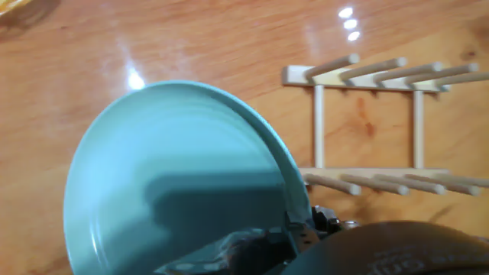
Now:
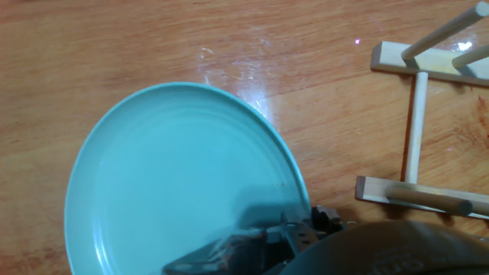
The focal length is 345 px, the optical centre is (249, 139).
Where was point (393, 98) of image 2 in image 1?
[300, 105]
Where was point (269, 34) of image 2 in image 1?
[201, 63]
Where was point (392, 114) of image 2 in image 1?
[301, 117]
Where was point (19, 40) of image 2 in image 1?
out of view
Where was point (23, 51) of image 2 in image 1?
out of view
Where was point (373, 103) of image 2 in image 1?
[286, 110]
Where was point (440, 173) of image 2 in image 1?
[337, 156]
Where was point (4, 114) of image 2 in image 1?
out of view
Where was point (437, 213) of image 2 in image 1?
[338, 185]
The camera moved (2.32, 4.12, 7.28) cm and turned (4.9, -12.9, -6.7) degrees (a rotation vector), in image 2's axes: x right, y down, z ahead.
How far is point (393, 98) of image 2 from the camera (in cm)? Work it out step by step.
Match in image 1: (300, 105)
Lens distortion: small
Corrected for the turn = (300, 105) rotated by (-4.9, 12.9, 6.7) degrees = (385, 145)
Shift in y = 145 - 98 = 47 px
Pixels from centre = 145 - 139 = 6 px
Depth = (focal length * move down - pixels from centre * move ahead) / shift = (345 * 4.12 - 6 * 7.28) / 47 = (1421.4 - 43.68) / 47 = 1377.72 / 47 = 29.3 cm
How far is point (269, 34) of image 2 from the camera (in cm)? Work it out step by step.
Match in image 1: (201, 63)
Lens distortion: small
Corrected for the turn = (201, 63) rotated by (-4.9, 12.9, 6.7) degrees = (286, 93)
Shift in y = 93 - 34 = 59 px
Pixels from centre = 93 - 139 = -46 px
Depth = (focal length * move down - pixels from centre * move ahead) / shift = (345 * 4.12 - (-46) * 7.28) / 59 = (1421.4 - (-334.88)) / 59 = 1756.28 / 59 = 29.8 cm
